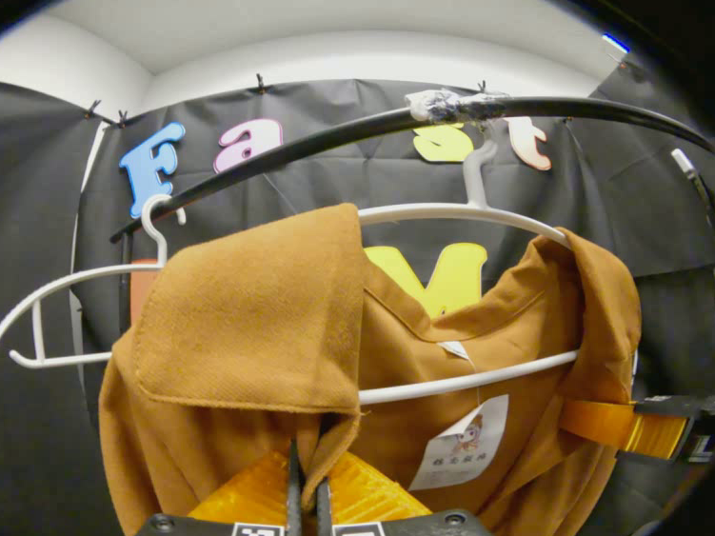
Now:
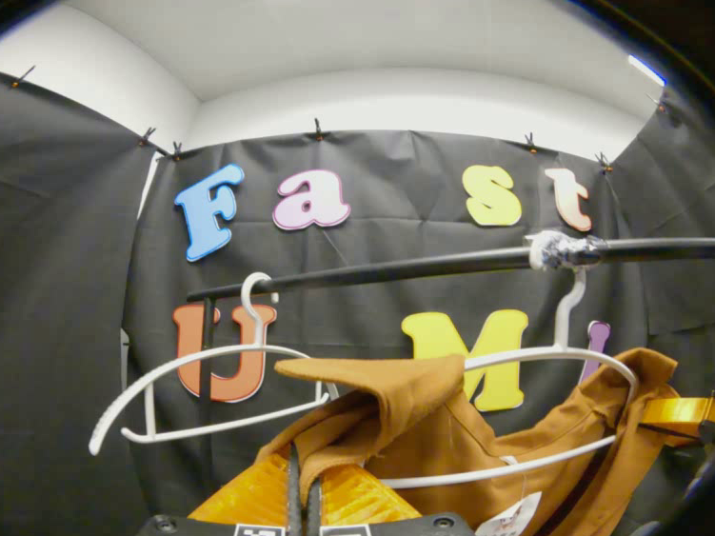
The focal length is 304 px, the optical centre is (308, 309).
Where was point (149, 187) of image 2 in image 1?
[95, 155]
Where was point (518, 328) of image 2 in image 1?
[476, 263]
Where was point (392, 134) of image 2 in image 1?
[336, 83]
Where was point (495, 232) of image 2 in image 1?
[445, 168]
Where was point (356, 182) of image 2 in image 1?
[298, 127]
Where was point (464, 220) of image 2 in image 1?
[411, 157]
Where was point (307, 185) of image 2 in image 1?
[247, 133]
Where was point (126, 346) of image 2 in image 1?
[78, 311]
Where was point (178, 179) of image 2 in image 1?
[123, 144]
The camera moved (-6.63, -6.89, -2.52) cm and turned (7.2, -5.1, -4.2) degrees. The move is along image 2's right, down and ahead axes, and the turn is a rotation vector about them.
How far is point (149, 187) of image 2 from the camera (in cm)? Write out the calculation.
Match in image 1: (95, 155)
Lens distortion: too large to triangulate
Depth ~ 89.2 cm
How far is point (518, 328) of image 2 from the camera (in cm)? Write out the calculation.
Match in image 1: (476, 263)
Lens distortion: too large to triangulate
Depth ~ 63.1 cm
